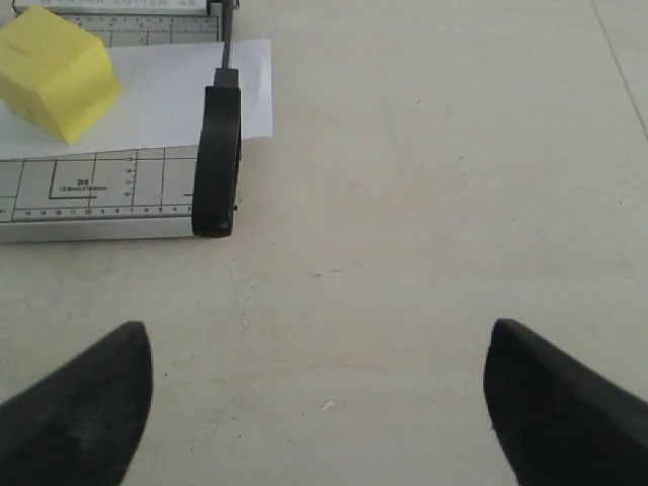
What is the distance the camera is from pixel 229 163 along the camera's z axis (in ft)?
0.769

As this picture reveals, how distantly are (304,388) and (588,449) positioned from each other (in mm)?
294

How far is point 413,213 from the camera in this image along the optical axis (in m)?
0.427

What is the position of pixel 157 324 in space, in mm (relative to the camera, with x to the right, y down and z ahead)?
(-121, 76, 367)

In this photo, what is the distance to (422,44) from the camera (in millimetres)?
515

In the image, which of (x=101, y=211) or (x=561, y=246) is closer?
(x=101, y=211)

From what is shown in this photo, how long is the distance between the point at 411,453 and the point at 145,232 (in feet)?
0.815

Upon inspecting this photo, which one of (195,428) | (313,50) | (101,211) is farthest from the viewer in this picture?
(313,50)

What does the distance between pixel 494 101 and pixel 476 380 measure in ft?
0.880

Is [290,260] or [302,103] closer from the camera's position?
[290,260]

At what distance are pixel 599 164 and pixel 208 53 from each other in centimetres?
37.0

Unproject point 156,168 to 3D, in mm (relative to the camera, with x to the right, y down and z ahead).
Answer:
(-127, -40, 381)

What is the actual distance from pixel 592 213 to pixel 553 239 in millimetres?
49

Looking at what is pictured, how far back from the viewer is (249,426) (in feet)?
1.122

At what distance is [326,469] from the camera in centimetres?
33.5

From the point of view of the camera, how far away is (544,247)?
423 millimetres

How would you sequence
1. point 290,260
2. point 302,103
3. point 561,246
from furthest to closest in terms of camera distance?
point 302,103 > point 561,246 > point 290,260

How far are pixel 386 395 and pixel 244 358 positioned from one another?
0.105m

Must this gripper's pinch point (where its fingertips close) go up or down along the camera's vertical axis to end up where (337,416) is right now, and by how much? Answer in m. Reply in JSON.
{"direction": "down", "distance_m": 0.105}

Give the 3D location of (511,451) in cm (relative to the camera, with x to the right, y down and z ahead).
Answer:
(4.1, 5.0, 10.8)

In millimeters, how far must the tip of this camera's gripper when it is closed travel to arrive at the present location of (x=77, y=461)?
55

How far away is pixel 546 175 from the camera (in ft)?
1.495

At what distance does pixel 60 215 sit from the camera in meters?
0.358

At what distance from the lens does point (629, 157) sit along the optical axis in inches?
18.64

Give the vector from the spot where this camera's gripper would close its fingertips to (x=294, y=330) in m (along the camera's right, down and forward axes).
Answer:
(-0.021, 0.050, 0.253)

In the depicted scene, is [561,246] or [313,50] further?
[313,50]

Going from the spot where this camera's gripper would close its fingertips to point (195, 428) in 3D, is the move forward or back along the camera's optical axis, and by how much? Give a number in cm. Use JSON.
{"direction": "forward", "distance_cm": 21.9}
